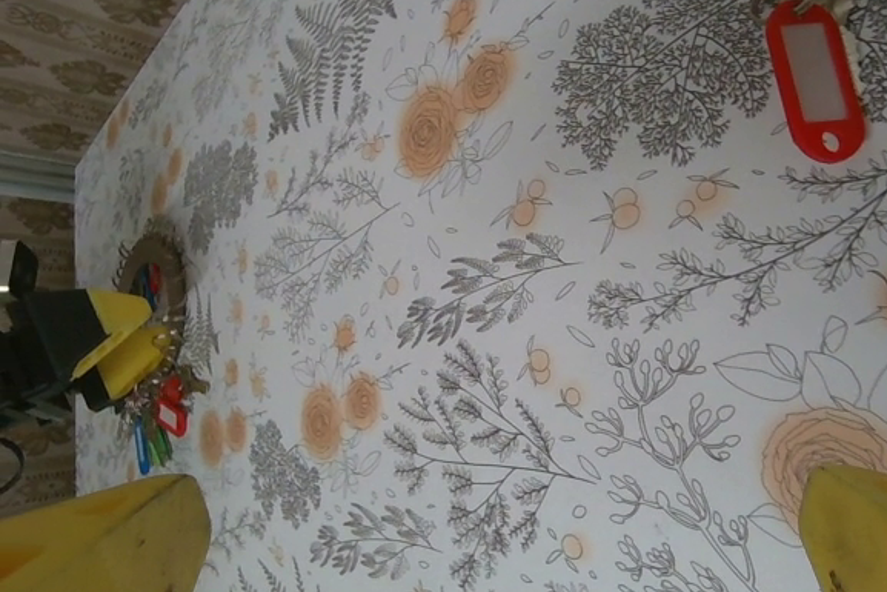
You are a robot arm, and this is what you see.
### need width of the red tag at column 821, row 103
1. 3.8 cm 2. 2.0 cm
2.

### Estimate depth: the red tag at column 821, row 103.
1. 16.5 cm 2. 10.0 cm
1.

